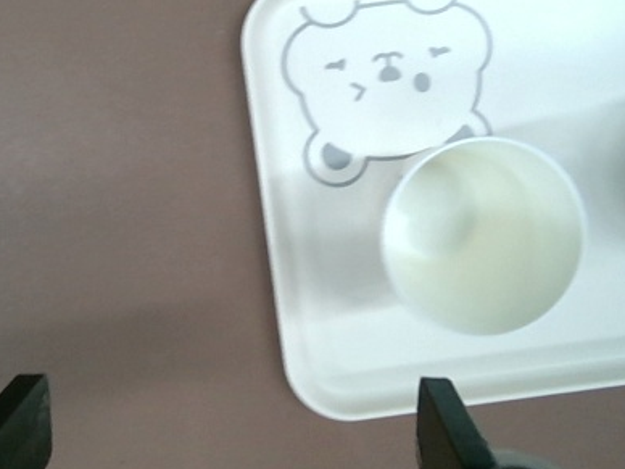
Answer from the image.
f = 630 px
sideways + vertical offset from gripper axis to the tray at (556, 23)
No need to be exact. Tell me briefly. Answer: 15 centimeters right and 12 centimeters up, roughly.
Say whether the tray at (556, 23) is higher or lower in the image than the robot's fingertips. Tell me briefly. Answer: In the image, the tray at (556, 23) appears higher than the robot's fingertips.
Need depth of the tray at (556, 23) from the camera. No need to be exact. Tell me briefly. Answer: Estimated at 31 centimeters.
